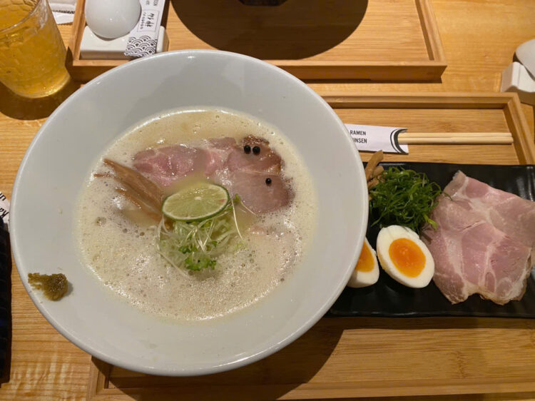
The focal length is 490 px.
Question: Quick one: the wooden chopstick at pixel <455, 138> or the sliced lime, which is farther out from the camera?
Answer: the wooden chopstick

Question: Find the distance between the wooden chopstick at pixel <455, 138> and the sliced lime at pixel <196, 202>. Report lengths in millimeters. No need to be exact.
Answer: 217 millimetres

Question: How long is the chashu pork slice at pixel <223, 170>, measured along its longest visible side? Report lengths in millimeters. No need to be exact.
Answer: 107 millimetres

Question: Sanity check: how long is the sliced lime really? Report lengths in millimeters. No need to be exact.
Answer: 44 millimetres

